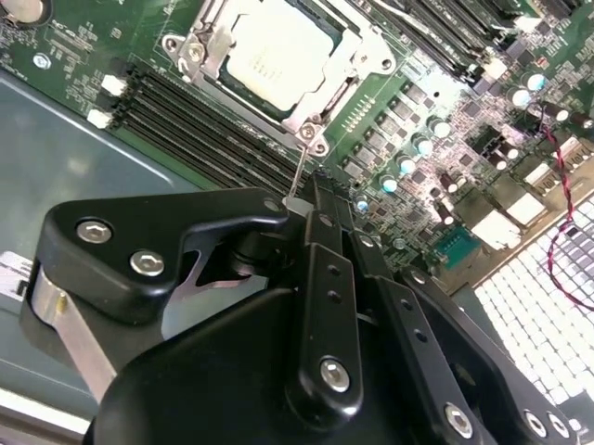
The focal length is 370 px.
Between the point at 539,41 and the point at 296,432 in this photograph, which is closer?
the point at 296,432

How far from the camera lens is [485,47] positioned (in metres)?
0.174

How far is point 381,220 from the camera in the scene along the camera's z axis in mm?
234

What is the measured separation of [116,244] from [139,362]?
0.083 feet

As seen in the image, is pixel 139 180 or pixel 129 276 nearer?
pixel 129 276

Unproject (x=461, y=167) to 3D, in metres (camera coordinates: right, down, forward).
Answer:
(0.097, -0.031, 0.215)

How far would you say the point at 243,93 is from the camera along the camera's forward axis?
0.191 metres

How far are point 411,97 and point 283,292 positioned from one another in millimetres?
144

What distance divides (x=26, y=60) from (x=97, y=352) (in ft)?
0.641

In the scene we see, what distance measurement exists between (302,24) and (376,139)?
2.73 inches

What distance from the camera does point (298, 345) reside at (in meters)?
0.067

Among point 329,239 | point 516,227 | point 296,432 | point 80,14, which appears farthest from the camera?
point 516,227

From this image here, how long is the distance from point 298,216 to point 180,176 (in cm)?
12.3

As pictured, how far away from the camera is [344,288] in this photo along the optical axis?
0.087 m

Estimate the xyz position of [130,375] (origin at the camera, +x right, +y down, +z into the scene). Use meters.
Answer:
(-0.025, 0.024, 0.055)

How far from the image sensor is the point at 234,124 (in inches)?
8.04

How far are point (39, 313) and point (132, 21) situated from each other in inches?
6.25

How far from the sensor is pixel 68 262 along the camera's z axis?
0.222ft

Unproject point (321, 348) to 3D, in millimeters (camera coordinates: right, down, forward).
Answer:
(5, 23, 67)

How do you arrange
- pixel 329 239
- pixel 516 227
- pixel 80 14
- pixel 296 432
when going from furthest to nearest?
pixel 516 227 → pixel 80 14 → pixel 329 239 → pixel 296 432

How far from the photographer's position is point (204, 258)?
9.7 cm

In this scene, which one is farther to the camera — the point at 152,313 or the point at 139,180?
the point at 139,180

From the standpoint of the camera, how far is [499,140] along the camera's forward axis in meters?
0.196
